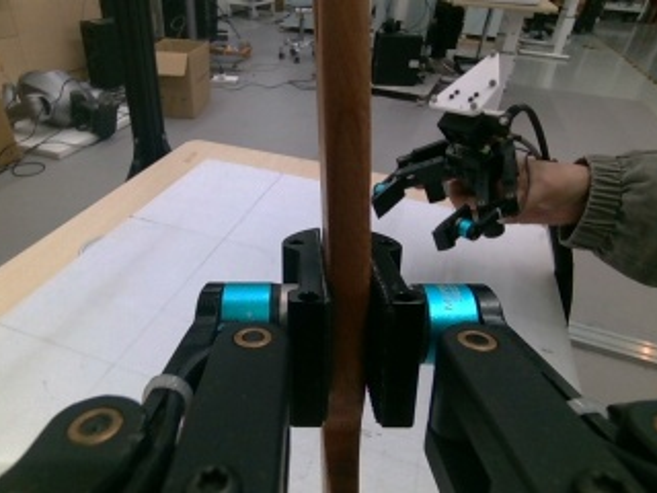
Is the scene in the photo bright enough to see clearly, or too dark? Bright enough
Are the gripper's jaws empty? No
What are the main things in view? Black gripper, wooden bar, table, a person's arm with a black device, cardboard box
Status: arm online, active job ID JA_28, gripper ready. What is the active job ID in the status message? JA_28
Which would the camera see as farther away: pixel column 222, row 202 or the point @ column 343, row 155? Pixel column 222, row 202
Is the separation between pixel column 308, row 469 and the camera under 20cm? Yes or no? No
